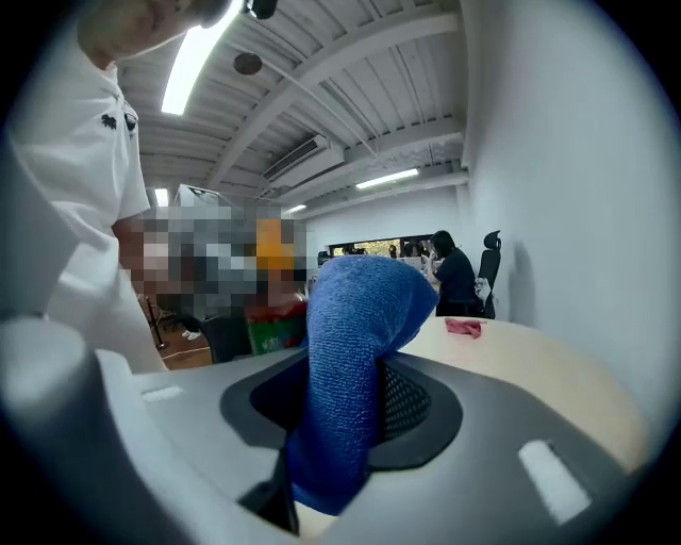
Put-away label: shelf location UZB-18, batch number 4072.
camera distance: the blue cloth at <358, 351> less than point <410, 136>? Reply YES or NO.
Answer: YES
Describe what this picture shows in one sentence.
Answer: A gripper holds a blue cloth near a light-coloured table in a white room, with a person in a white shirt close by on the left and a dark-haired person in the background.
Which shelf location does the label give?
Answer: UZB-18
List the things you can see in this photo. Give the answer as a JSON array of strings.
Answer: ["blue cloth", "gripper", "table", "red cloth", "person in a white shirt", "person in dark clothes", "black office chair", "ceiling lights", "white wall"]
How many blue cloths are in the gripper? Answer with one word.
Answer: One
